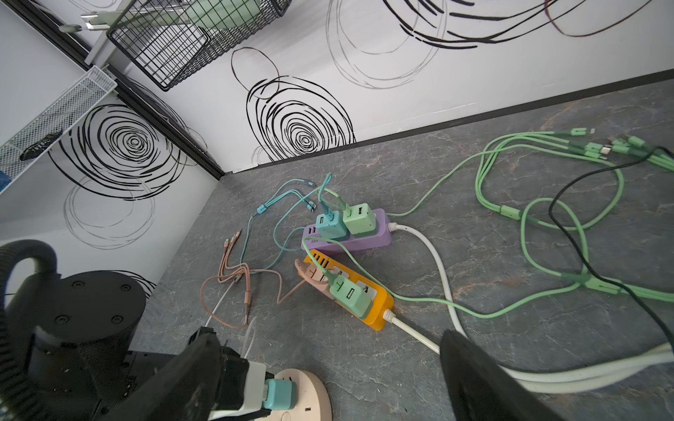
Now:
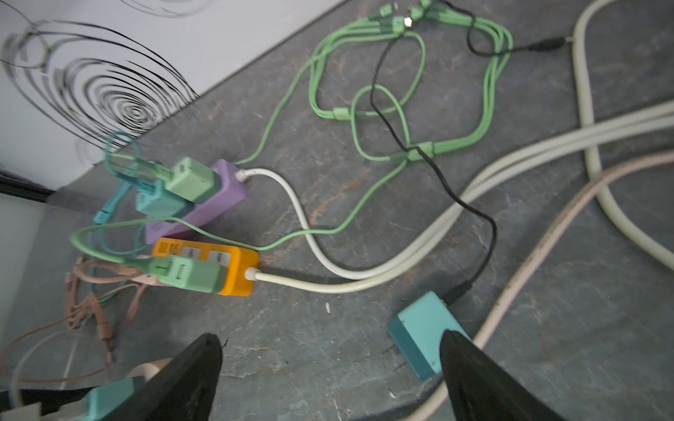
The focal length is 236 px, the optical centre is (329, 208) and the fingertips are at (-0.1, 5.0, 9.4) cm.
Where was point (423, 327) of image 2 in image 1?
out of view
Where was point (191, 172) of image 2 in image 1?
[367, 216]
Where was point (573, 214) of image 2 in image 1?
out of view
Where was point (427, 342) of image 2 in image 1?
out of view
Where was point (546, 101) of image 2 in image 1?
out of view
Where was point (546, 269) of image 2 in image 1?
out of view
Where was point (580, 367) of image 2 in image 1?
out of view
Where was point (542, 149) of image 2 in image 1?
out of view
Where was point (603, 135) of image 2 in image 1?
out of view
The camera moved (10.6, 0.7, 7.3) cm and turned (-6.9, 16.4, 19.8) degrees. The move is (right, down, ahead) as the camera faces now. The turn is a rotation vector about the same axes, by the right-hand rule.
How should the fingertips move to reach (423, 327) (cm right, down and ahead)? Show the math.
Same point in image 1: out of view, so can't triangulate
Depth by eye ≈ 16.8 cm
Right of the camera ≈ 6.7 cm
Down from the camera ≈ 8.0 cm
From the fingertips = (right, down, depth) − fingertips = (6.7, 8.0, 16.8) − (-0.1, 5.0, 9.4) = (6.8, 3.0, 7.4) cm
Between the fingers? no
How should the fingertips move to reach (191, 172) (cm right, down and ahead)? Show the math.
Same point in image 1: (367, 216)
Lens distortion: small
With the camera's turn undone = (367, 216) rotated by (6.9, -16.4, -19.8) degrees = (296, 186)
Shift in x = 296 − 191 = 105 px
Pixels from centre = 296 − 329 = -33 px
Depth = (focal length × move right − pixels from centre × move ahead) / shift = (236 × 10.6 − (-33) × 7.3) / 105 = (2501.6 − (-240.9)) / 105 = 2742.5 / 105 = 26.1 cm
Right of the camera ≈ -15.2 cm
Down from the camera ≈ -3.8 cm
From the fingertips = (right, down, depth) − fingertips = (-15.2, -3.8, 26.1) − (-0.1, 5.0, 9.4) = (-15.1, -8.8, 16.7) cm
Between the fingers? no
